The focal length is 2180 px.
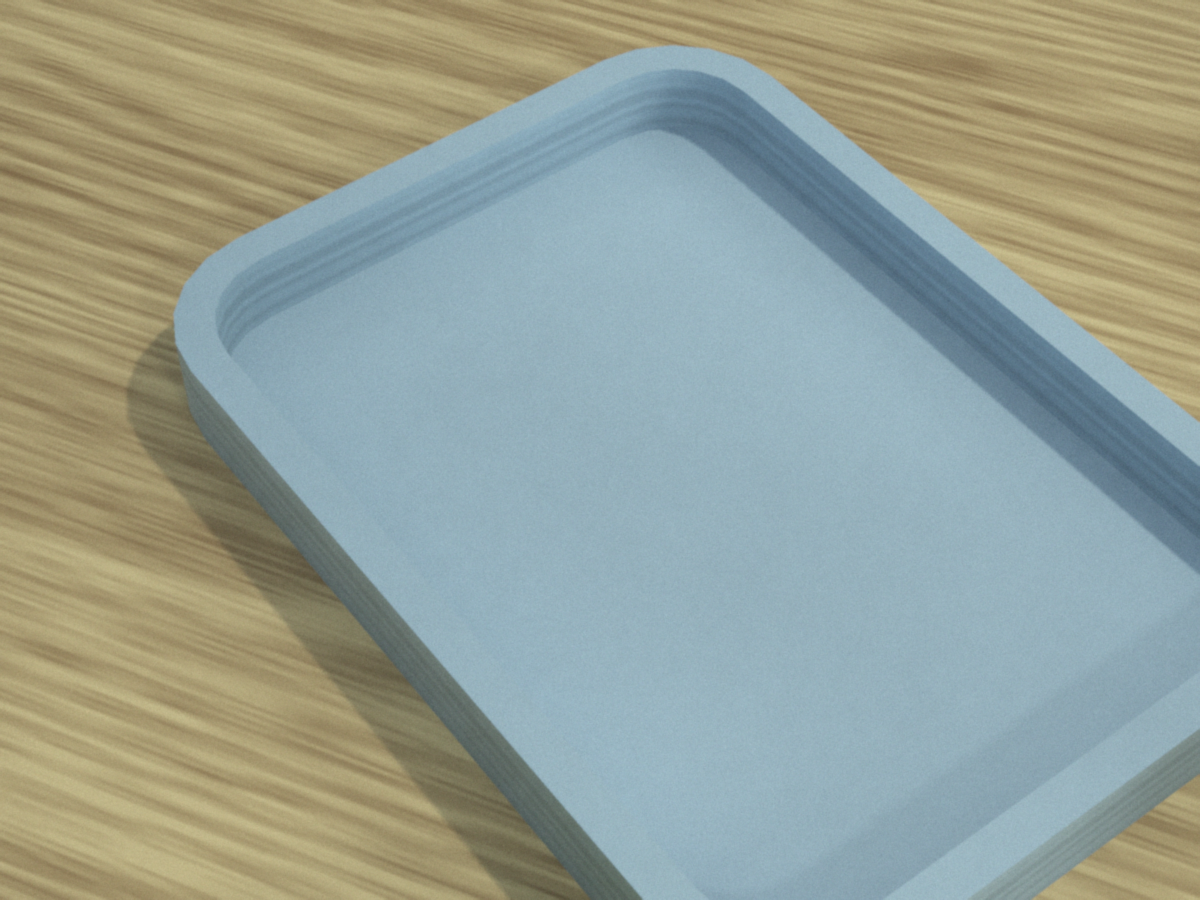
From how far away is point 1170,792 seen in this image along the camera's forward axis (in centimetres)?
34.7

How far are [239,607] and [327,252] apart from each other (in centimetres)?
7.6

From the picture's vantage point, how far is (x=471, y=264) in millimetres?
421

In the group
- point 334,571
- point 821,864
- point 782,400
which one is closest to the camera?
point 821,864

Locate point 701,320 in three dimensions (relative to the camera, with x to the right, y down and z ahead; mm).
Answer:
(19, -24, 411)

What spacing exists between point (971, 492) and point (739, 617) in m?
0.050

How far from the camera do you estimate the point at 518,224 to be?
0.428 metres

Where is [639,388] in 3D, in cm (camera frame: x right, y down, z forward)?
(0.7, -1.1, 40.0)

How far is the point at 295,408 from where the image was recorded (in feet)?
1.302

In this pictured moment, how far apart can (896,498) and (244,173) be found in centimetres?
15.2

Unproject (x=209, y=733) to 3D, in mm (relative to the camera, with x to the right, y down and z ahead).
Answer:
(-64, 46, 355)

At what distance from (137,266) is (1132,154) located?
202 mm

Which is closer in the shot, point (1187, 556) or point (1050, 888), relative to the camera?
point (1050, 888)

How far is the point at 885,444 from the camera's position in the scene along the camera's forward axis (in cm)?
39.2

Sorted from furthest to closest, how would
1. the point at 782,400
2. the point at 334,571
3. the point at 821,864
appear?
the point at 782,400 > the point at 334,571 > the point at 821,864

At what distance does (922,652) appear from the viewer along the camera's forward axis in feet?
1.188

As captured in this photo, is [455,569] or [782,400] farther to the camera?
[782,400]

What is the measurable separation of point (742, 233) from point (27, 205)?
0.143 metres

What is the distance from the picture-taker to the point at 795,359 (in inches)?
15.94

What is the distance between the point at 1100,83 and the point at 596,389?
140 millimetres

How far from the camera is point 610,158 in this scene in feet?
1.446

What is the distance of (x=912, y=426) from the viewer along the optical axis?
39.4cm

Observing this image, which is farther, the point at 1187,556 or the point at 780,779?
the point at 1187,556
